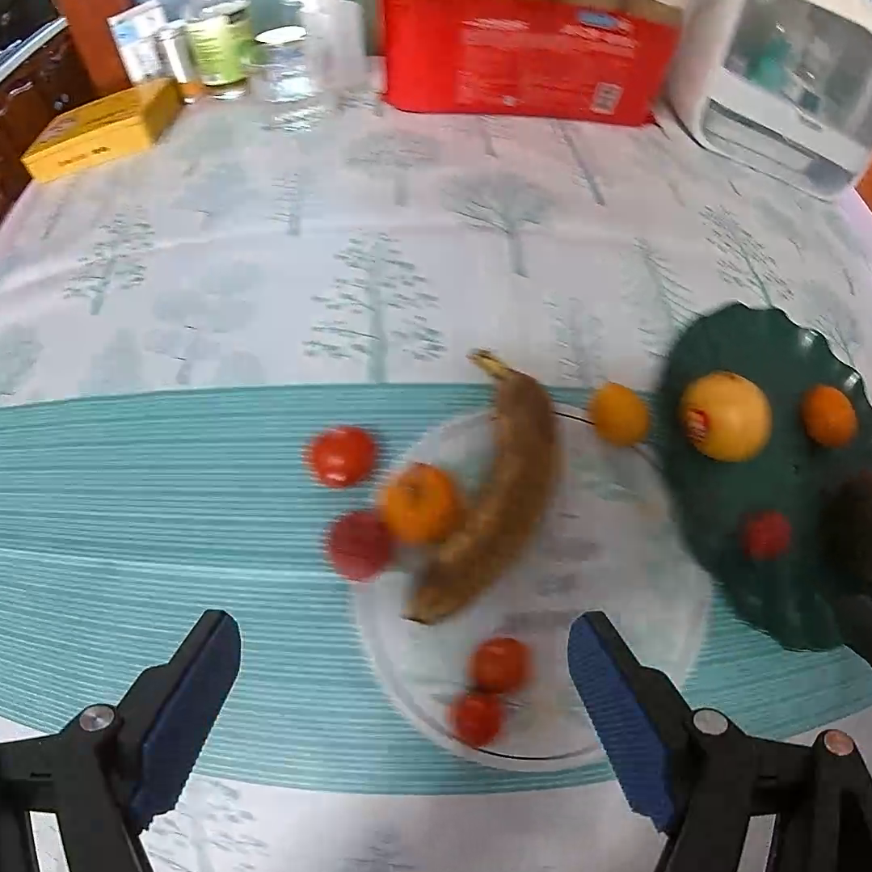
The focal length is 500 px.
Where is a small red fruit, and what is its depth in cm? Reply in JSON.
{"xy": [358, 540], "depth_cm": 23.7}
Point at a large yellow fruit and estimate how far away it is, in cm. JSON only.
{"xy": [726, 416], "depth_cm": 22.9}
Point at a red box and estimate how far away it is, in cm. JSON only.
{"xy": [578, 77], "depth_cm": 32.8}
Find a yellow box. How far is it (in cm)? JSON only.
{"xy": [120, 124], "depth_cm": 35.9}
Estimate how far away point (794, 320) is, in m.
0.306
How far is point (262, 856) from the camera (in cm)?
21.1
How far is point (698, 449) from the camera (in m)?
0.256
